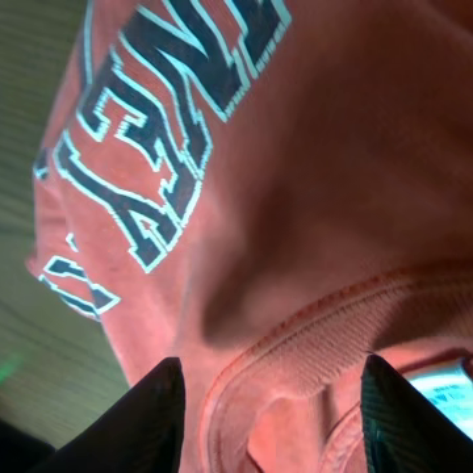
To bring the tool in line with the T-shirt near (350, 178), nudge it right.
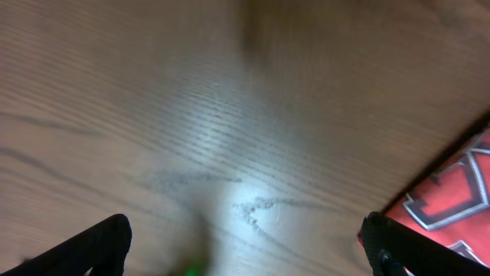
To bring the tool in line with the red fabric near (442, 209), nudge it right.
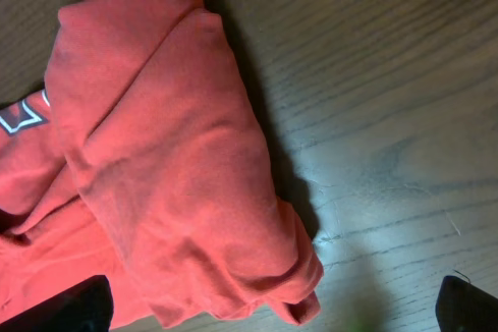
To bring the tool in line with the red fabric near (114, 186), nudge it left.
